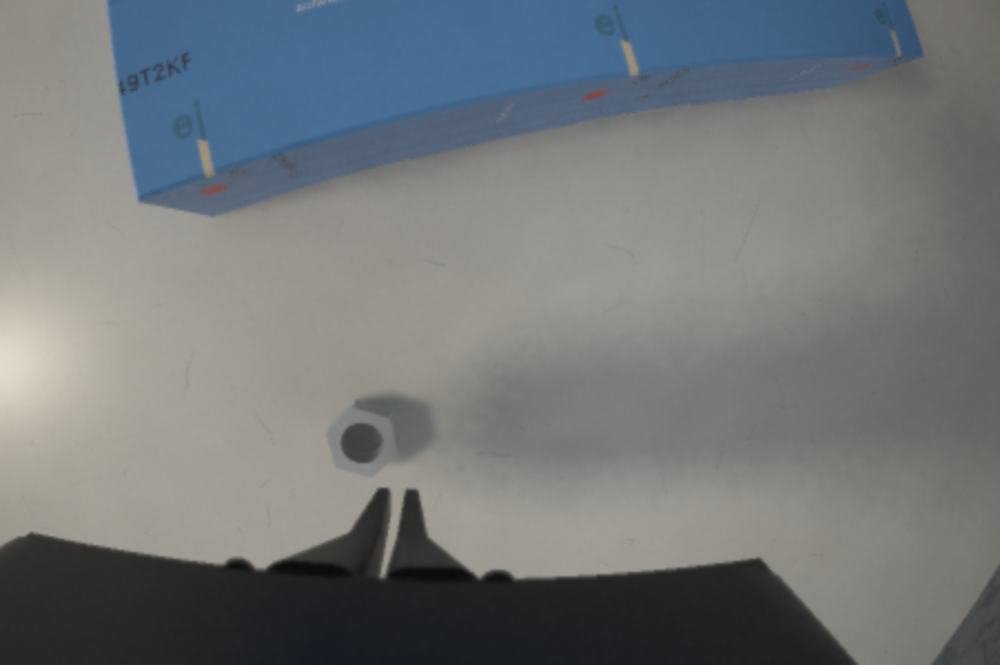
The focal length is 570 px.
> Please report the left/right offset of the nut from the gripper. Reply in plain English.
Roughly 0.013 meters left for the nut.
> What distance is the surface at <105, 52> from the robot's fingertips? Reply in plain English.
About 0.142 meters from the surface at <105, 52>.
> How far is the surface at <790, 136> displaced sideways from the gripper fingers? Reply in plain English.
Just about 0.112 meters right.
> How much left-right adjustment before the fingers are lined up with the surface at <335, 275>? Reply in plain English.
Just about 0.017 meters left.
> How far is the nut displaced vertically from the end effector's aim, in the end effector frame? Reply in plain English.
Moving 0.004 meters up aligns it.
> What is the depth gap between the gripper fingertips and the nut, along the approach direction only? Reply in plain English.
The nut: 0.018 meters.
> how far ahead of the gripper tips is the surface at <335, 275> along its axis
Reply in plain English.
Still 0.024 meters.
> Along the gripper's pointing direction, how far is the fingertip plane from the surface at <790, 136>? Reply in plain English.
Approx. 0.034 meters.
